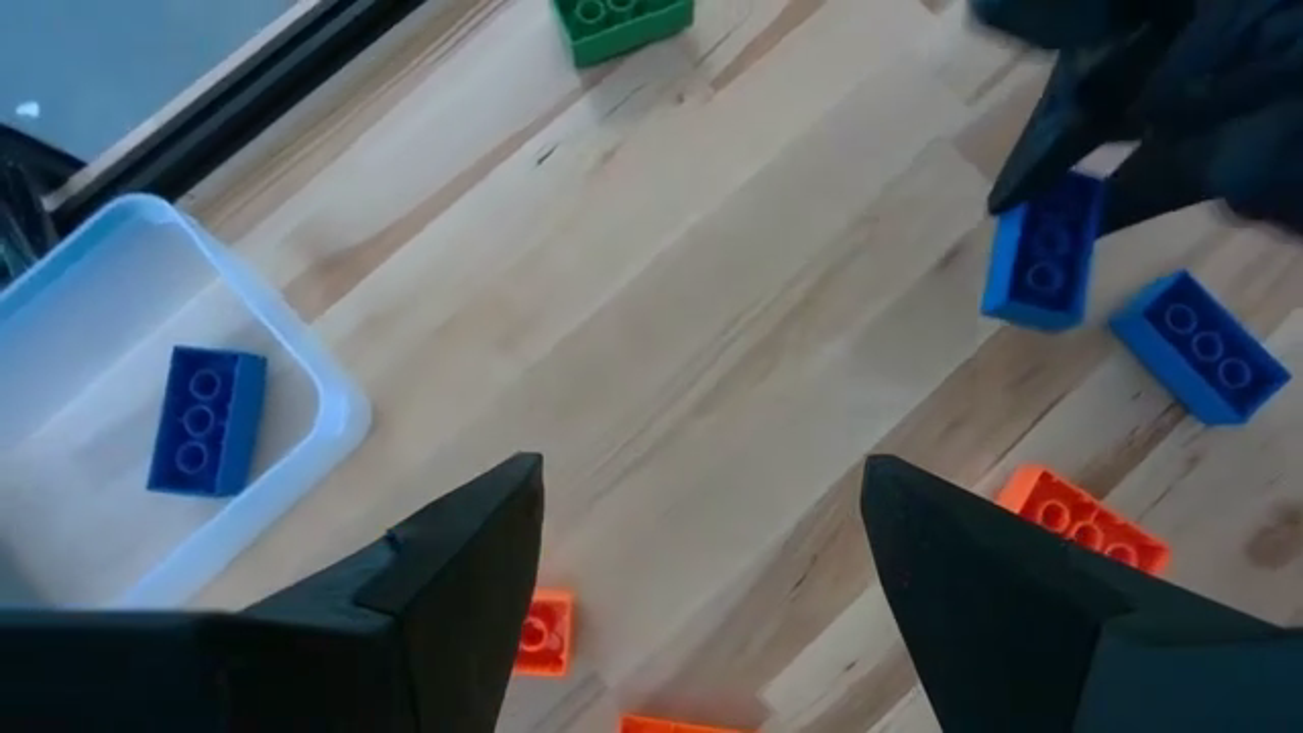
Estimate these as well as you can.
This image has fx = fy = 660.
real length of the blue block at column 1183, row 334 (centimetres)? 6.7 cm
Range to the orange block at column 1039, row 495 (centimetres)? 28.2 cm
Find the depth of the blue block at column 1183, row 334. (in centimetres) 29.1 cm
